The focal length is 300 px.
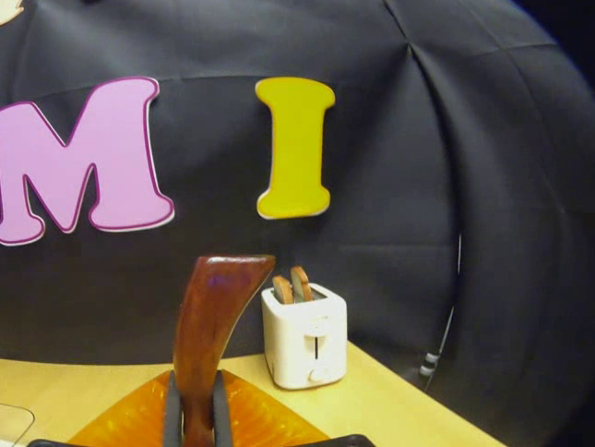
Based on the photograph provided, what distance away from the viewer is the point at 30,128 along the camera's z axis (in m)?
0.337

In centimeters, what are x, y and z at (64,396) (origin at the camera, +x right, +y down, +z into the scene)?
(-37.9, 35.7, 31.4)

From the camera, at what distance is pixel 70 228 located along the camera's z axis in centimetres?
39.2

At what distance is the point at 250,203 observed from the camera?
518 mm

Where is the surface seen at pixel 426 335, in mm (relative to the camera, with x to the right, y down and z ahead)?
(357, 299, 665)

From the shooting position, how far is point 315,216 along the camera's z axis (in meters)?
0.571

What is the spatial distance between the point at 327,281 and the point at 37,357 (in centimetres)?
67.6

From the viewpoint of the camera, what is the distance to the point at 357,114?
0.585m

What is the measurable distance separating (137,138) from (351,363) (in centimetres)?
59.4

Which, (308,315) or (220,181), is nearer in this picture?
(308,315)

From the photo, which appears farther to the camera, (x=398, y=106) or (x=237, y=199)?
(x=398, y=106)

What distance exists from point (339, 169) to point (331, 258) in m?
0.195

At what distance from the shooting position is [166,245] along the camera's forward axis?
46.9cm

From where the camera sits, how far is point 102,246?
1.386ft

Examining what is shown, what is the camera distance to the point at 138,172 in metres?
0.430

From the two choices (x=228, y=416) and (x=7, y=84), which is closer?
(x=228, y=416)

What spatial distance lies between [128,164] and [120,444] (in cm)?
47.2

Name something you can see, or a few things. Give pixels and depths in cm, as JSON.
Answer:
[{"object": "wooden spoon", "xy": [210, 318], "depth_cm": 9.5}]
